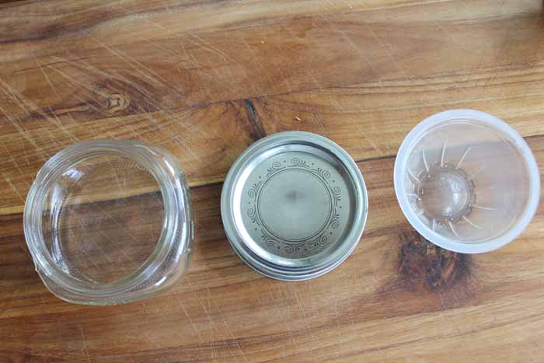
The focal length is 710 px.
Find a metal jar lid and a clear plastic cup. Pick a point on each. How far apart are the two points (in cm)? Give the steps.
Metal jar lid: pixel (294, 206), depth ~ 42.5 cm
Clear plastic cup: pixel (467, 181), depth ~ 44.2 cm
Difference across the image ~ 10.9 cm
Depth difference = 44.2 - 42.5 = 1.7 cm
Total distance = sqrt(difference across the image**2 + depth difference**2) = sqrt(10.9**2 + 1.7**2) = 11.0 cm
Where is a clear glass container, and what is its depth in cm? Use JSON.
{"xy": [109, 221], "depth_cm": 43.7}
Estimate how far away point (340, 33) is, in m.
0.446
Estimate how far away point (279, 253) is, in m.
0.422
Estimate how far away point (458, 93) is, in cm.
44.3
